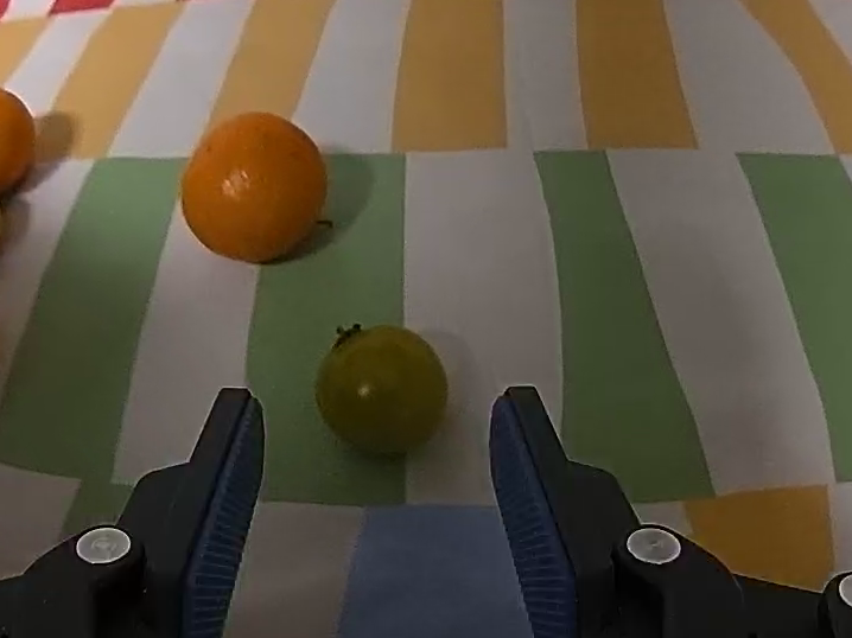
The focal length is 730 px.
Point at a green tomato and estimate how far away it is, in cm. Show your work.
Position in the image: (381, 399)
Endpoints: (316, 390), (446, 390)
Apparent size = 446 - 316 = 130 px
Actual size ~ 2.8 cm
Distance from the camera = focal length * actual size / apparent size = 730 * 2.8 / 130 = 15.7 cm
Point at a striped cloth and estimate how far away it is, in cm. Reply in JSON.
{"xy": [705, 190], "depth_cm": 20.6}
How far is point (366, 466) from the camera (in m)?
0.16
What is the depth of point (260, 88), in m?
0.26
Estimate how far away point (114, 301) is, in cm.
19.6
